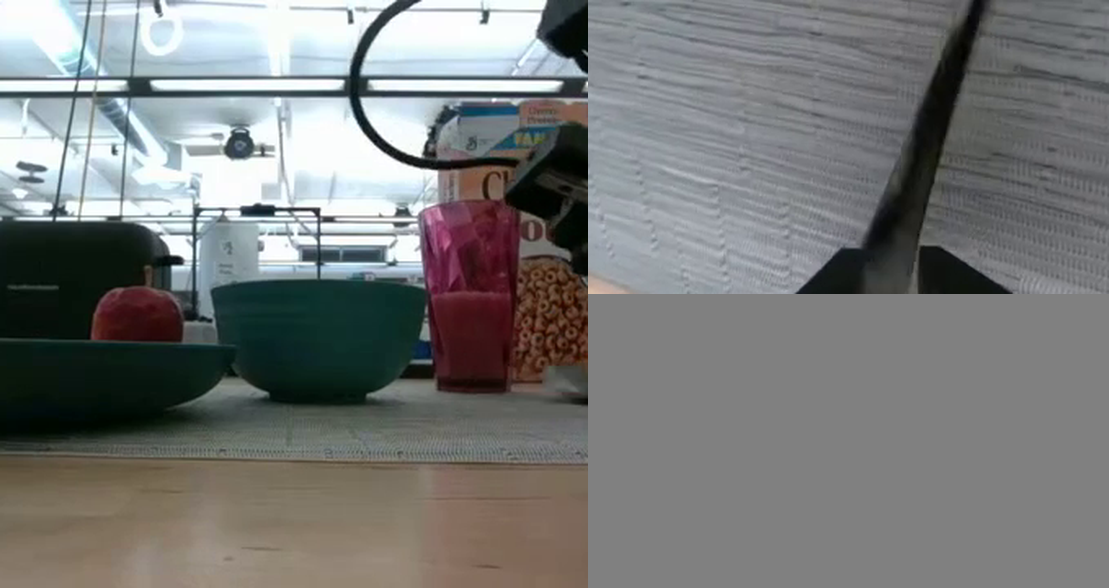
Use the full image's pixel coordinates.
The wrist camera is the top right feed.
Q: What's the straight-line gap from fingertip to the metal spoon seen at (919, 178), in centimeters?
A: 2.0
